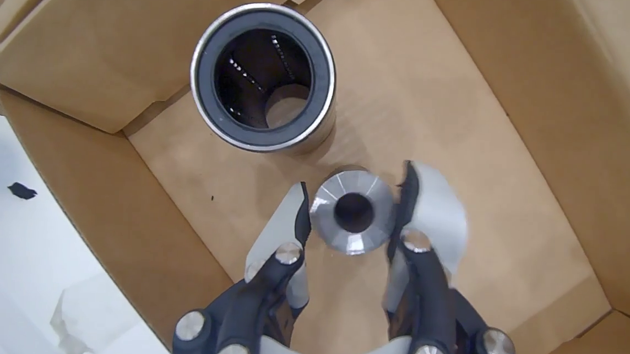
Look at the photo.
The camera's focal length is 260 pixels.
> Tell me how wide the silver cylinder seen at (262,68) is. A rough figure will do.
My estimate is 50 mm.
